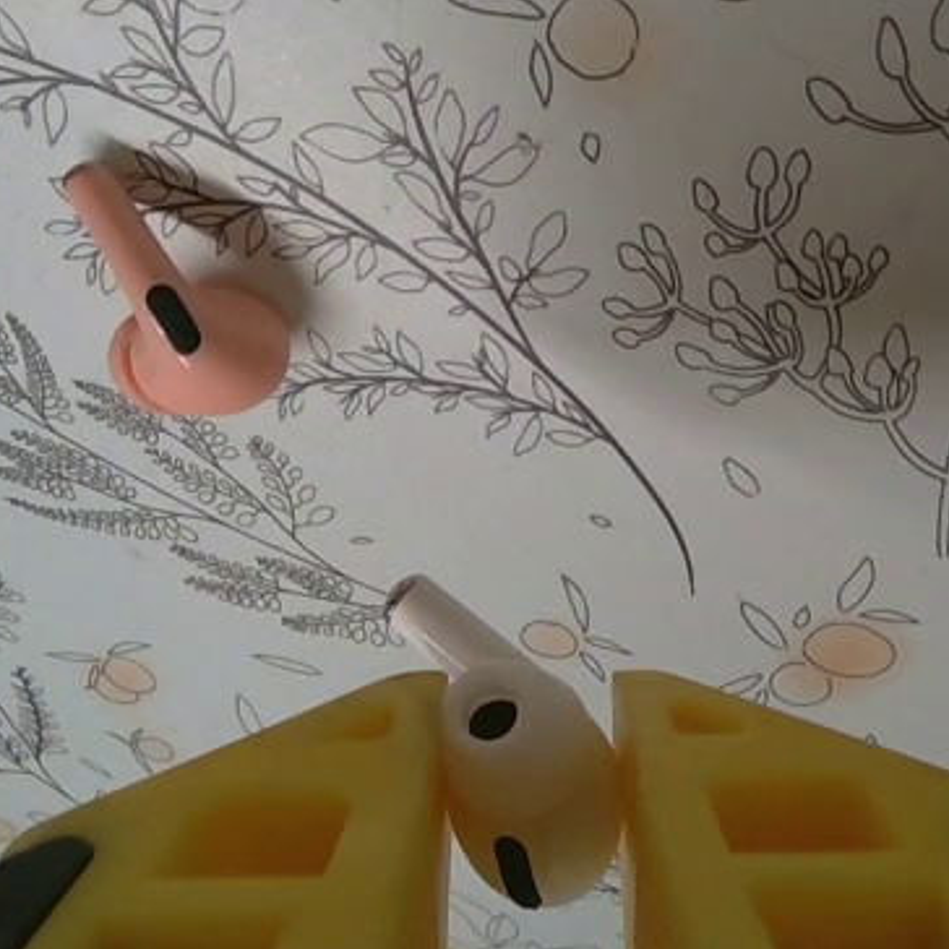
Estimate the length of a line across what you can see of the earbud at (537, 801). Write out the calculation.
True size ≈ 2.5 cm
Edge pixels: (482, 622), (568, 901)
Apparent size = sqrt((568 - 482)^2 + (901 - 622)^2) = 292 px
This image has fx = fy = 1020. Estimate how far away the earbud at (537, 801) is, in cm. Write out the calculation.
Depth = focal length * true size / apparent size = 1020 * 2.5 / 292 = 8.7 cm
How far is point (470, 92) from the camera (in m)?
0.105
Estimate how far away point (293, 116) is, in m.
0.109
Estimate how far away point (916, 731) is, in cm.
15.1
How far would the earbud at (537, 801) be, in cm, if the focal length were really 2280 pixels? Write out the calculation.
Depth = focal length * true size / apparent size = 2280 * 2.5 / 292 = 19.5 cm
